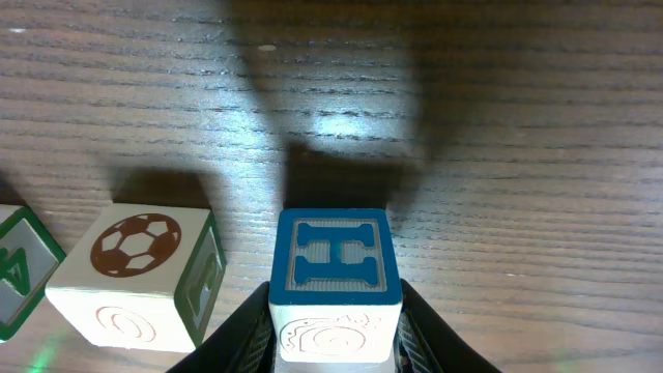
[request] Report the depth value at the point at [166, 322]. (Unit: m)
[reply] roughly 0.08 m
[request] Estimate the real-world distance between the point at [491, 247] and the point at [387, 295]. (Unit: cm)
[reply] roughly 5 cm
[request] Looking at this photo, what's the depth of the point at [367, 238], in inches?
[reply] roughly 3 in
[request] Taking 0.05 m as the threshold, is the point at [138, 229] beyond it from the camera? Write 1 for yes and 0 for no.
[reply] 1
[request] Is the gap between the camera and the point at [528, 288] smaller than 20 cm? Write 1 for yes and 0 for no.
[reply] 1
